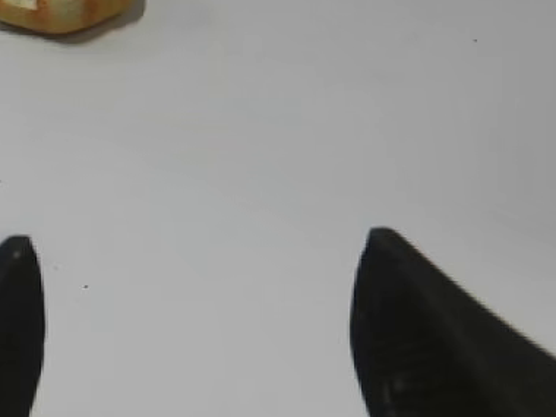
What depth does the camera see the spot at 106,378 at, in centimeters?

32.7 cm, roughly.

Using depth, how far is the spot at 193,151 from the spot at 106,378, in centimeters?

It comes to 13.6 cm.

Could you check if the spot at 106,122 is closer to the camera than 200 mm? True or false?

false

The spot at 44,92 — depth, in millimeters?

Depth: 413 mm.

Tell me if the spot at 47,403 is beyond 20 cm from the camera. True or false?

true

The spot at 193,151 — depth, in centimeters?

Roughly 40.4 cm from the viewpoint.

